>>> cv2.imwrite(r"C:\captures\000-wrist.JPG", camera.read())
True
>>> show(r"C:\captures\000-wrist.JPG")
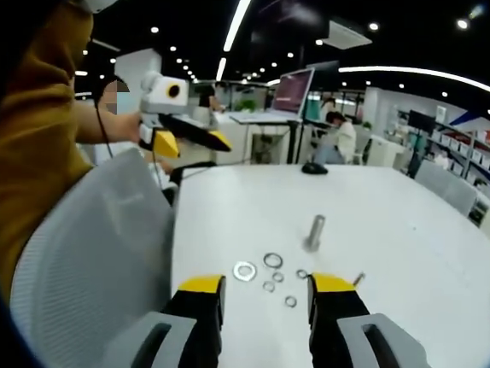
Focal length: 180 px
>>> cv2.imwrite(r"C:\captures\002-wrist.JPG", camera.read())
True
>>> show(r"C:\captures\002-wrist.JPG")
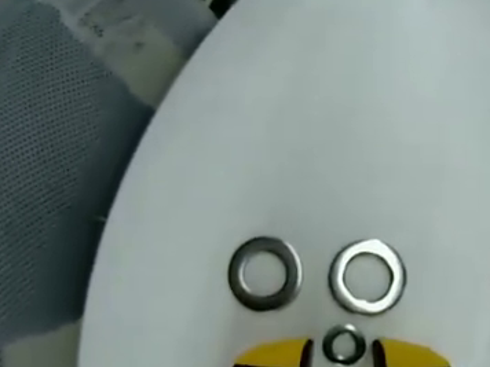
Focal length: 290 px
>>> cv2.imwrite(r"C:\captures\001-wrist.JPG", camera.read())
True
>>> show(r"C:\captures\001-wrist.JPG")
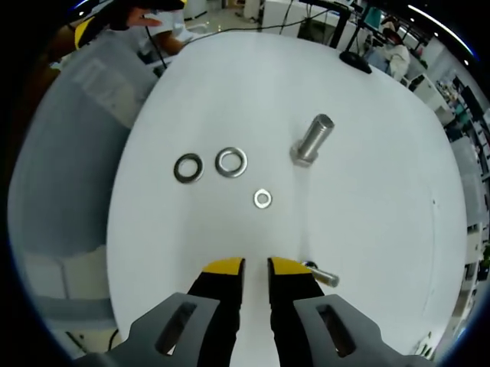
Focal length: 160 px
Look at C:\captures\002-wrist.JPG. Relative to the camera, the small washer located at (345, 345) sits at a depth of 10.8 centimeters.
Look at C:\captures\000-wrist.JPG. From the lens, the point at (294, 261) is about 26.7 centimeters away.
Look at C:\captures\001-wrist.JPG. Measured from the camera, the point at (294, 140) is 18.8 centimeters away.
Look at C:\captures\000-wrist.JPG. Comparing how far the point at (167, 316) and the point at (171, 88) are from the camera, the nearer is the point at (167, 316).
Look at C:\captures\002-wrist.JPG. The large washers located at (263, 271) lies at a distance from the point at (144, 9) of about 22.7 centimeters.
